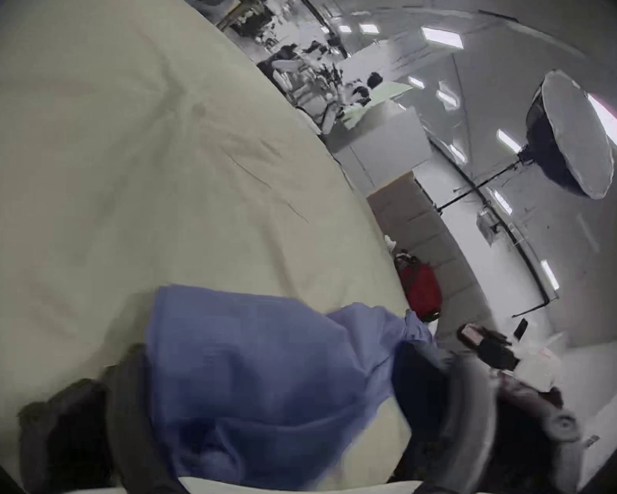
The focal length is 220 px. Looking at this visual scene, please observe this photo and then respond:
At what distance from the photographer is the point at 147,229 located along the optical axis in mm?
108

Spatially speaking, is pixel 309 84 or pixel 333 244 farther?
pixel 309 84

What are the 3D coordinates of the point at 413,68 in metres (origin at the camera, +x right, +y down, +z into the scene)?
(2.852, -4.750, 4.195)

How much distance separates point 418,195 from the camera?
1152mm

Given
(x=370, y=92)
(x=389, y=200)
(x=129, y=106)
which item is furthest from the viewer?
(x=370, y=92)

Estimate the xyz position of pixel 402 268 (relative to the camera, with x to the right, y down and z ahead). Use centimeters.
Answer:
(41.0, 9.5, 90.9)

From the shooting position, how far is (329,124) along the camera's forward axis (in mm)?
2854

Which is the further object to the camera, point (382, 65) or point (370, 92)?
point (382, 65)

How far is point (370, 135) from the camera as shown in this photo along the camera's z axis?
297.2 cm

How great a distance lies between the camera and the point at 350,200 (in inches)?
33.00

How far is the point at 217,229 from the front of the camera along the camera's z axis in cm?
16.4

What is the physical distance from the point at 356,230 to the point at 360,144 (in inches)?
114.76

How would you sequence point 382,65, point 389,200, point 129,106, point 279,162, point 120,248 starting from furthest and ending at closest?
point 382,65, point 389,200, point 279,162, point 129,106, point 120,248

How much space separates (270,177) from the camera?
298 mm

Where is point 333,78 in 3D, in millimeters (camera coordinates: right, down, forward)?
(340, -2224, 2371)

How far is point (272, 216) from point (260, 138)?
6.81 inches

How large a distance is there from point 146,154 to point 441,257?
3.729 ft

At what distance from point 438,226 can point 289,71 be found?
3.564 m

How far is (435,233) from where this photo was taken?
1012 mm

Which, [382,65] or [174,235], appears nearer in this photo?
[174,235]

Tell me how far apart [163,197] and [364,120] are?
3.886 metres

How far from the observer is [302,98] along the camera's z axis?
3389 millimetres

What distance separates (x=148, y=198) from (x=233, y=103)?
285 mm
